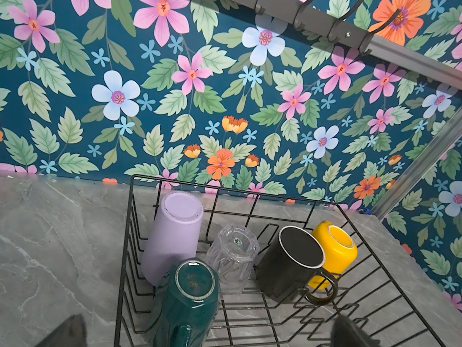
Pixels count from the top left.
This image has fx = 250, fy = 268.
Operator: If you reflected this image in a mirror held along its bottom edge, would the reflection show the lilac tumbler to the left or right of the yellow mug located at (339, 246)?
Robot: left
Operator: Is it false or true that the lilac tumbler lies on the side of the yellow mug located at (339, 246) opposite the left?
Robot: false
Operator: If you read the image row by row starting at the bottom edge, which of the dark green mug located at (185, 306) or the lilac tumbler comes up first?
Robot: the dark green mug
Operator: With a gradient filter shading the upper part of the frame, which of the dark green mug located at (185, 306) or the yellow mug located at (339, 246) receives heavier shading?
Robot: the yellow mug
